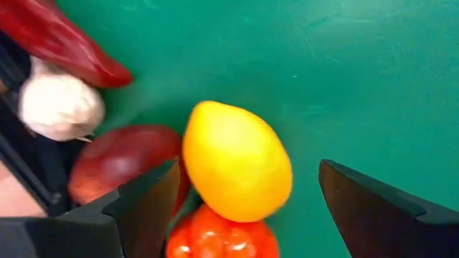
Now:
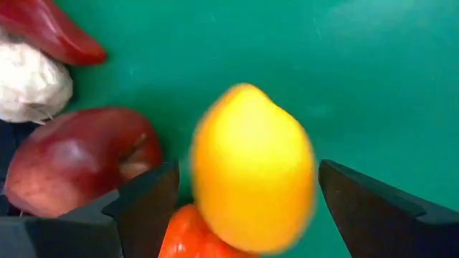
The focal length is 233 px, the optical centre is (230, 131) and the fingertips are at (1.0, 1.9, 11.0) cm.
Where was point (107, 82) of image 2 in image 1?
[134, 100]
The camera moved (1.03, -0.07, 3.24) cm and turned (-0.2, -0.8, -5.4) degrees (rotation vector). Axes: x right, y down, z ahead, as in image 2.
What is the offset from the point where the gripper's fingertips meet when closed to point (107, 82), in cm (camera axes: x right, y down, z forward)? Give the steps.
In image 1: (134, 100)
Lens distortion: small
Corrected for the turn = (134, 100) rotated by (0.2, 0.8, 5.4) degrees = (141, 91)
Disparity in x = 141 - 107 = 34 px
Pixels from centre = 141 - 230 = -89 px
Depth = (focal length * move right - pixels from centre * move ahead) / disparity = (233 * 1.03 - (-89) * 3.24) / 34 = (239.99 - (-288.36)) / 34 = 528.35 / 34 = 15.5 cm
Right of the camera = (x - centre x) * depth / focal length = (107 - 230) * 15.5 / 233 = -8.2 cm
Down from the camera = (y - centre y) * depth / focal length = (82 - 131) * 15.5 / 233 = -3.3 cm
From the fingertips = (right, down, depth) - fingertips = (-8.2, -3.3, 15.5) - (1.0, 1.9, 11.0) = (-9.2, -5.2, 4.5) cm
Between the fingers? no
